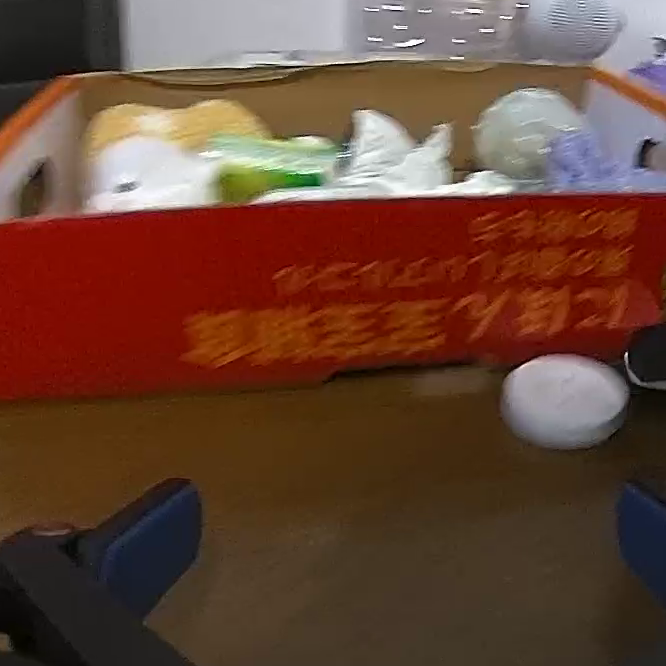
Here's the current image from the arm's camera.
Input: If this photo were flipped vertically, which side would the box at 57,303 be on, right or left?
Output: left
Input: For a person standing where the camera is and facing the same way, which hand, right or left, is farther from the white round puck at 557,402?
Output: left
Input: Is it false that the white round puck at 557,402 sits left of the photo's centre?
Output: yes
